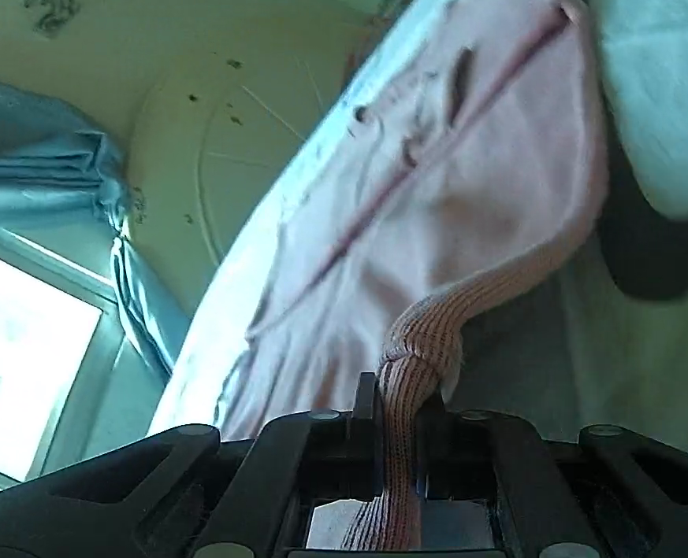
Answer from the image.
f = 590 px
How much distance separates the camera from the surface at (133, 125)? Reply in plain English.
=> 1.70 meters or so.
What's the straight distance from the surface at (92, 262) over to the surface at (133, 125)? Reply in plain English.
=> About 0.49 meters.
How far is the surface at (212, 110) from where the picture was taken? Reply in plain English.
=> 1.82 meters from the camera.
